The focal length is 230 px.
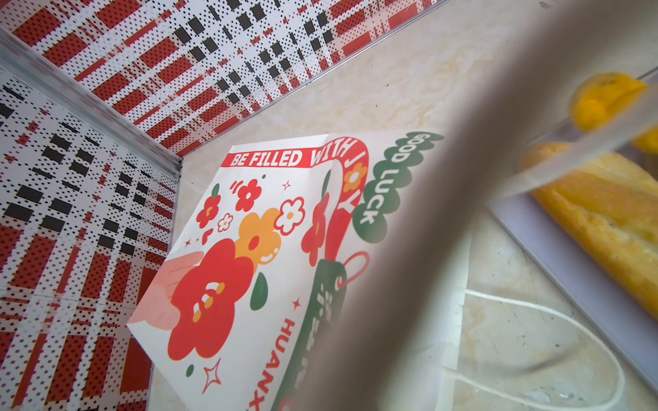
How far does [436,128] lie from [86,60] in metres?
0.607

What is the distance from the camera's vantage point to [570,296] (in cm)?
19.6

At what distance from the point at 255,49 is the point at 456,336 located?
0.570m

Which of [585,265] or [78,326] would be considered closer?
[585,265]

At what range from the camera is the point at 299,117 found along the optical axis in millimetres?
464

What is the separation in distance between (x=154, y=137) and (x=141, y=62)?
159mm

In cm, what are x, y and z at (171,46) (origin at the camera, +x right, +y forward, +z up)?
(-30.4, 43.2, 27.6)

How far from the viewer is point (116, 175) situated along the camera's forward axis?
1.505 ft

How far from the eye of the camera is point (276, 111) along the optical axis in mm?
503

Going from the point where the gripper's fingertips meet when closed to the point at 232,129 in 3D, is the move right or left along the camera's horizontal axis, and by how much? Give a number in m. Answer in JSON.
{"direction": "left", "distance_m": 0.230}

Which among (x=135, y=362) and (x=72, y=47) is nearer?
(x=135, y=362)

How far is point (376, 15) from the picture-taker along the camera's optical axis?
51.1 cm

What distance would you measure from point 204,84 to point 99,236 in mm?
333

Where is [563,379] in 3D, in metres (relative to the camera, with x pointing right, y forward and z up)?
(0.181, 0.180, -0.130)

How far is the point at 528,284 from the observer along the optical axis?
0.215 metres

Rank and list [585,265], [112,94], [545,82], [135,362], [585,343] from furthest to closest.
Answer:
1. [112,94]
2. [135,362]
3. [545,82]
4. [585,265]
5. [585,343]

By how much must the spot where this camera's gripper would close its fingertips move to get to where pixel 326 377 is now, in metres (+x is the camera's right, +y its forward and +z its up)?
(-0.001, -0.029, 0.005)

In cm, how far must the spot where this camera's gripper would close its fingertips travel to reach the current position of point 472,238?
21.9

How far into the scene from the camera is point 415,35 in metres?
0.454

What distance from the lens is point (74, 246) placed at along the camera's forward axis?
1.147 ft

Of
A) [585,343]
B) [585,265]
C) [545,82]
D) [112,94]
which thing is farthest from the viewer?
[112,94]

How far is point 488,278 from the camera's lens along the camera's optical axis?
0.228 metres

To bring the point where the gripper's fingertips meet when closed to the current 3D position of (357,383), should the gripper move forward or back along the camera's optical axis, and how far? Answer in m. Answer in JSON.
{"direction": "back", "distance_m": 0.031}

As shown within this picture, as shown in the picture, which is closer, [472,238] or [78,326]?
[472,238]

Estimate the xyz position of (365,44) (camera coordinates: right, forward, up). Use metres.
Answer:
(0.077, 0.547, 0.352)

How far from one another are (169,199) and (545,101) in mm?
724

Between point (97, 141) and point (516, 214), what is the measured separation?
698 millimetres
